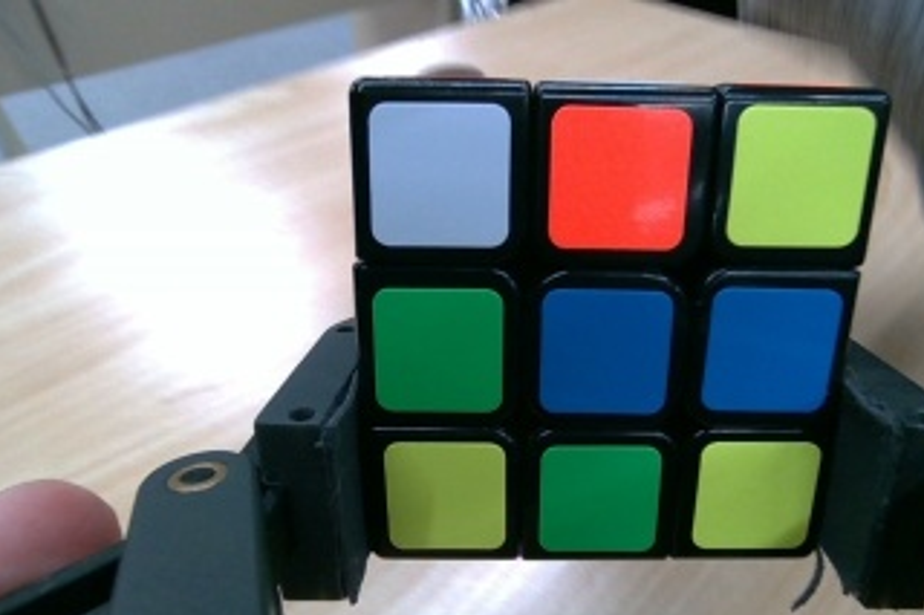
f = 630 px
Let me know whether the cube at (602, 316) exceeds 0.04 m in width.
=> Yes.
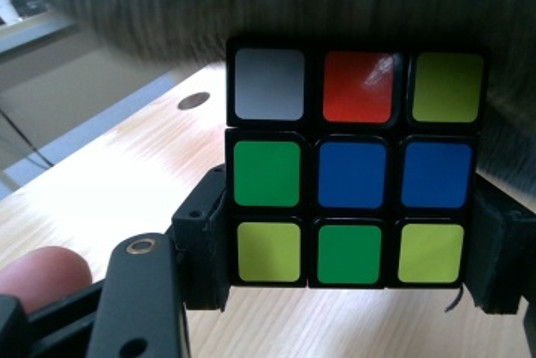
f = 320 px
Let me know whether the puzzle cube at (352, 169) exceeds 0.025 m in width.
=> Yes.
